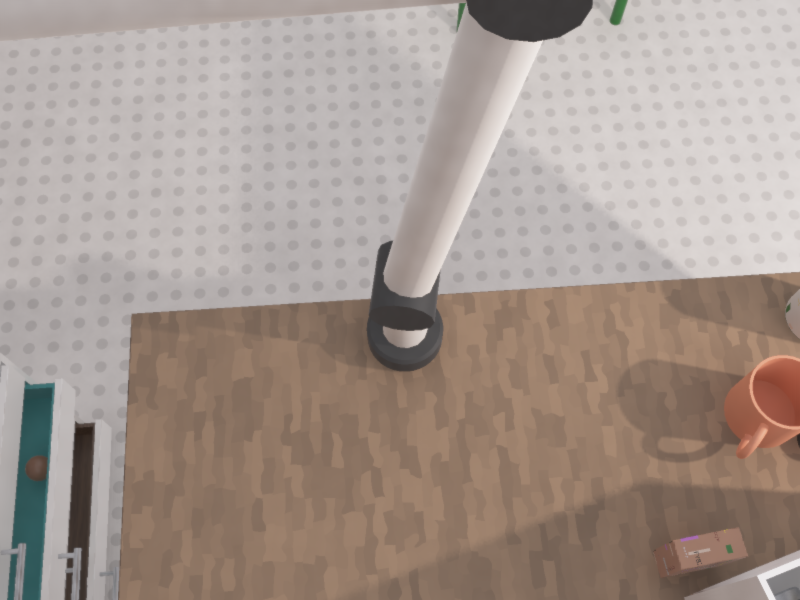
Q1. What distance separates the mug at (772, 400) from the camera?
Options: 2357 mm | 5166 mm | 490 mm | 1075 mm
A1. 1075 mm

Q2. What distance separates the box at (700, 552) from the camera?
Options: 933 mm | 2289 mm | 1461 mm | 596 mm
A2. 933 mm

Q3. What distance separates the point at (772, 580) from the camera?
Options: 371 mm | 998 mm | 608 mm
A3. 998 mm

